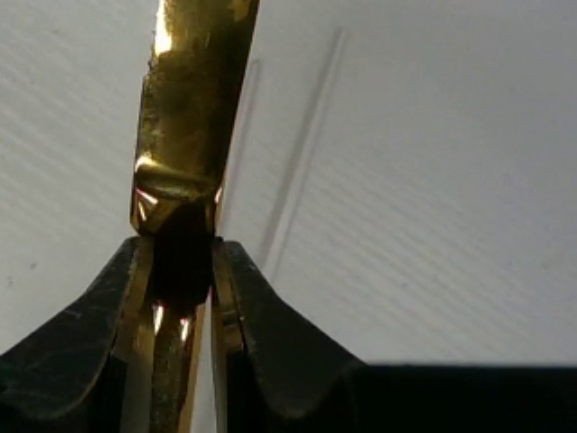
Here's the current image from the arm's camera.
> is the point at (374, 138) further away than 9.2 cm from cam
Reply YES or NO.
YES.
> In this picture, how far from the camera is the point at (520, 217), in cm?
24.0 cm.
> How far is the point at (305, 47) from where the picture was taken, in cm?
22.0 cm.
